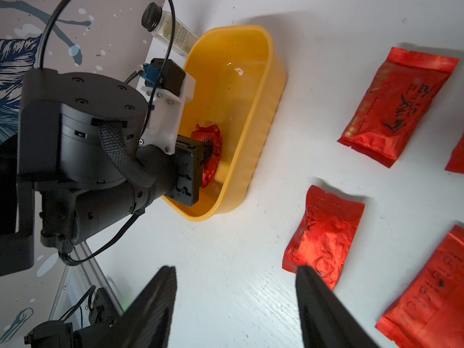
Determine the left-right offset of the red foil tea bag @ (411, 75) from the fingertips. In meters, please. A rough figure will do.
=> Best guess: 0.17m to the right.
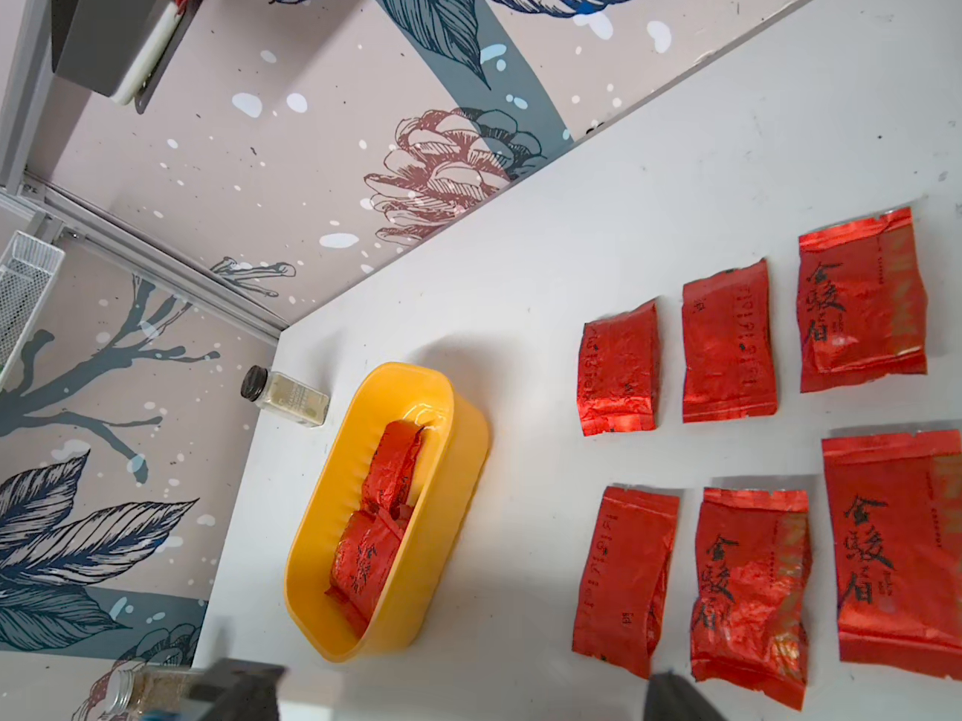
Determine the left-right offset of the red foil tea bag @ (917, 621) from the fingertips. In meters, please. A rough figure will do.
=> Best guess: 0.21m to the right.
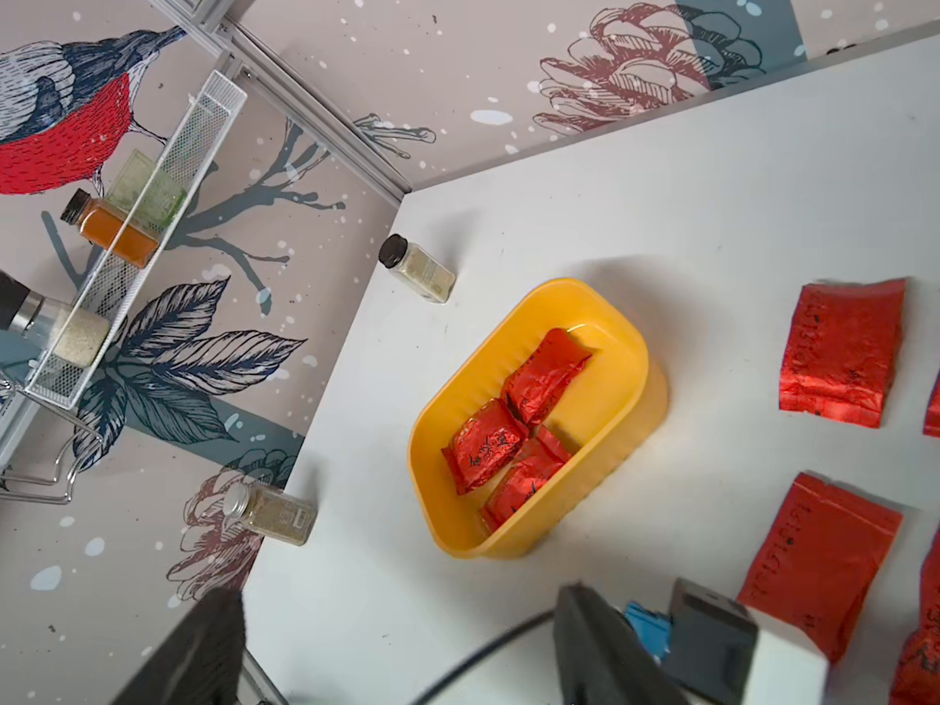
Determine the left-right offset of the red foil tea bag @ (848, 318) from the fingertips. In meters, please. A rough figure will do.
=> Best guess: 0.30m to the right.
